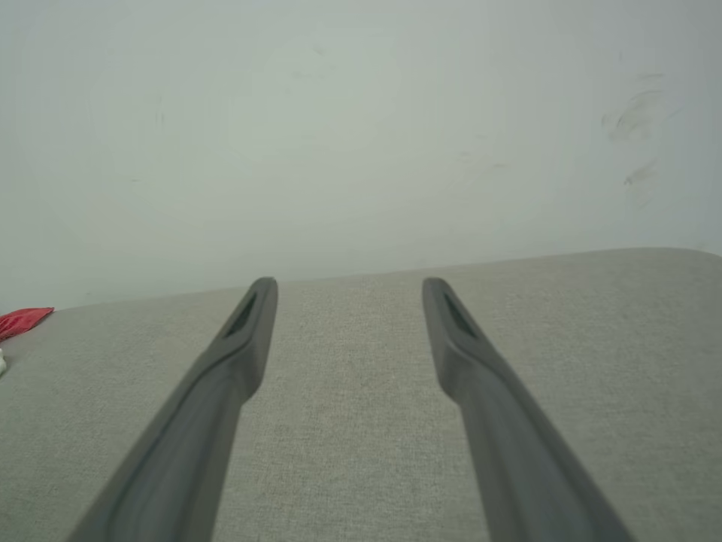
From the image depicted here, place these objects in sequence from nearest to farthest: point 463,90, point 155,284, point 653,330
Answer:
point 653,330
point 463,90
point 155,284

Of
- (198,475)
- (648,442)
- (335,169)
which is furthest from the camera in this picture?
(335,169)

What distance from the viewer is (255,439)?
0.934ft

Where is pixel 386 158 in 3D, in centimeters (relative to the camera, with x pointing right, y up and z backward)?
(4.1, 18.7, -60.4)

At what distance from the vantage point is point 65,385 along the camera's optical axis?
15.49 inches

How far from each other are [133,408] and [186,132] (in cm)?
47.5

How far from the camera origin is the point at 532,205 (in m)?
0.61

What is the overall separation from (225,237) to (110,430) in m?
0.45

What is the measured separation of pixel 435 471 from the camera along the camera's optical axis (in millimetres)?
241

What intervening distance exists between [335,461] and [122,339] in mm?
361

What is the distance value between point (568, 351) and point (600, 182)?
40.1cm

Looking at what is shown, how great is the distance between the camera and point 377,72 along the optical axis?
54.4 centimetres

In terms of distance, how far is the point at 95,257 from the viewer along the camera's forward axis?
774mm

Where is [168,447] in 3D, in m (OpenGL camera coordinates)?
(-0.033, -0.030, -0.060)

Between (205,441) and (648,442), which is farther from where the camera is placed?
(648,442)

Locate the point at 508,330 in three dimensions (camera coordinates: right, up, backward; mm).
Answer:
(136, -55, -344)

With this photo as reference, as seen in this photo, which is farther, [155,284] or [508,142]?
[155,284]

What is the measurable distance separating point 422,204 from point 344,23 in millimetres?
298

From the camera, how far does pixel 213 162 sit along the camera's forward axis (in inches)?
25.15

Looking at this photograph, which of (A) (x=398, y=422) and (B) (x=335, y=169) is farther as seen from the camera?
(B) (x=335, y=169)

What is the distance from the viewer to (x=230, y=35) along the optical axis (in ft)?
1.77

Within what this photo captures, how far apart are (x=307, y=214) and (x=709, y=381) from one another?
56.6cm

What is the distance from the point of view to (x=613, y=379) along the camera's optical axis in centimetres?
28.0
